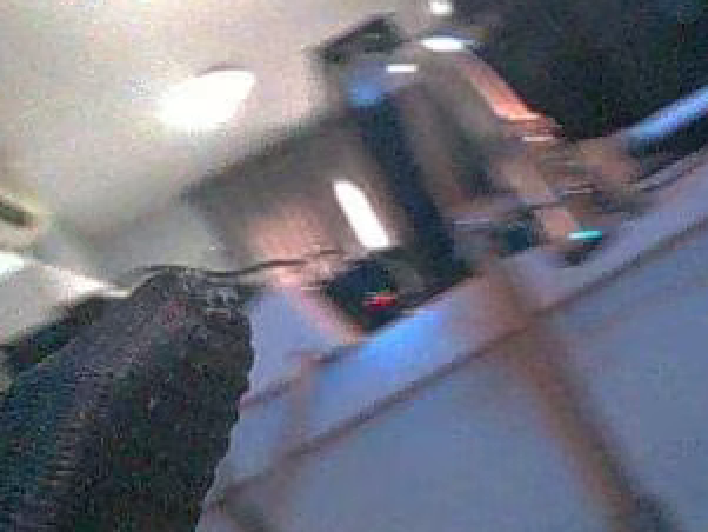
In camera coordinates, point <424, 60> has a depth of 0.35 m.
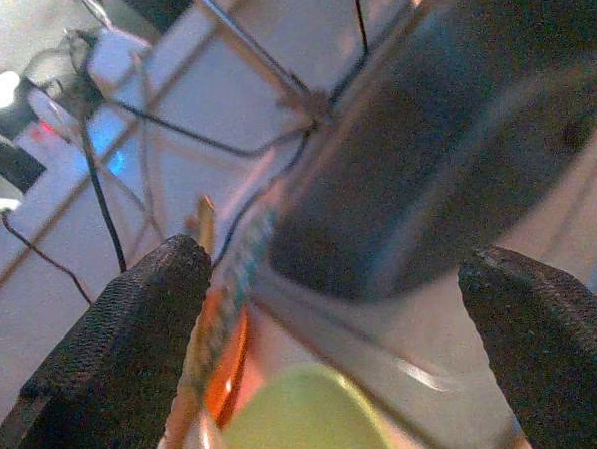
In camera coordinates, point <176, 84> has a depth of 0.51 m.
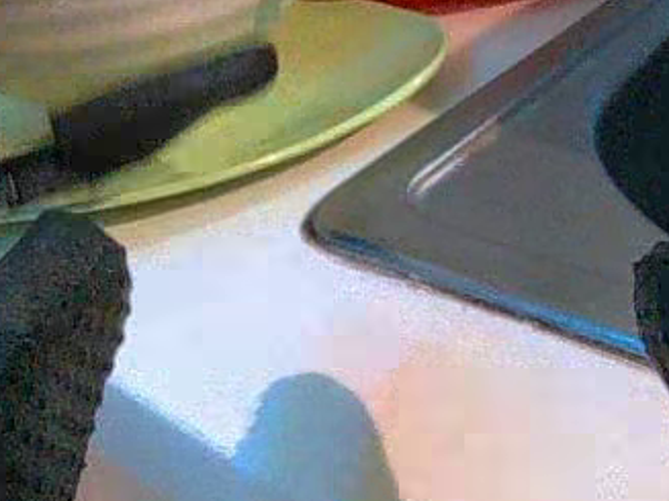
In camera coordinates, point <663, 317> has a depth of 0.09 m.
